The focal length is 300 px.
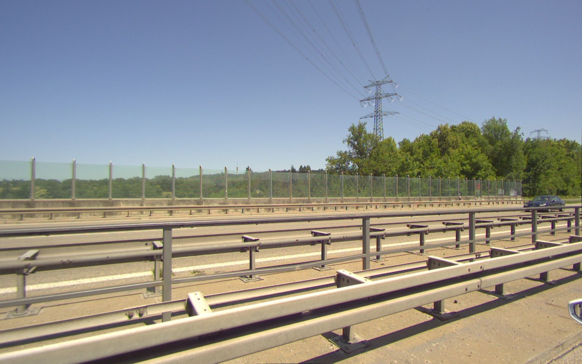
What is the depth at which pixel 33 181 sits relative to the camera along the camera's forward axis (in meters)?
18.3

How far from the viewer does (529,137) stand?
5816 centimetres

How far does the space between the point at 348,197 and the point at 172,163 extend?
1709 centimetres

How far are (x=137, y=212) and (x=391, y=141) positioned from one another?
58.7m

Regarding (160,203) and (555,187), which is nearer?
(160,203)

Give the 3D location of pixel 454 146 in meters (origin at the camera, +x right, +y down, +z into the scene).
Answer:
(32.29, -7.28, 59.86)

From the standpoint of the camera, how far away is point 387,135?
2740 inches

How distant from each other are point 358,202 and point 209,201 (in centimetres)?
1453

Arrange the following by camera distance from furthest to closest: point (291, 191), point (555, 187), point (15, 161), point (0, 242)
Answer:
point (555, 187)
point (291, 191)
point (15, 161)
point (0, 242)

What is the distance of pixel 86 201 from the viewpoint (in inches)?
761

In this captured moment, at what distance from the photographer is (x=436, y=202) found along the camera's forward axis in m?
36.7

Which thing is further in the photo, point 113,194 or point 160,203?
point 160,203

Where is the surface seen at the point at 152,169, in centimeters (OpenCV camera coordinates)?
(-1018, -105, 2160)

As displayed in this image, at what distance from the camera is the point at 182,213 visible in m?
21.3

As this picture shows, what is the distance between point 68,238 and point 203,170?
14.2 metres

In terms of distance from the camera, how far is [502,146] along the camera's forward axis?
50310 mm

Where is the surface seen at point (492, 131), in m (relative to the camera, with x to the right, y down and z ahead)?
(35.08, -8.92, 52.63)

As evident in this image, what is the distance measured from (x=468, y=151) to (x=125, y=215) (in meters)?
50.1

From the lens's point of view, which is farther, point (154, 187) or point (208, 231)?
point (154, 187)

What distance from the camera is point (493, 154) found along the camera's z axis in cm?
5165

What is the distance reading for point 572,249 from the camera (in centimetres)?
458

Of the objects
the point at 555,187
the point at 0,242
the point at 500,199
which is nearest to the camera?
the point at 0,242

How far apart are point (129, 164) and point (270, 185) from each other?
431 inches
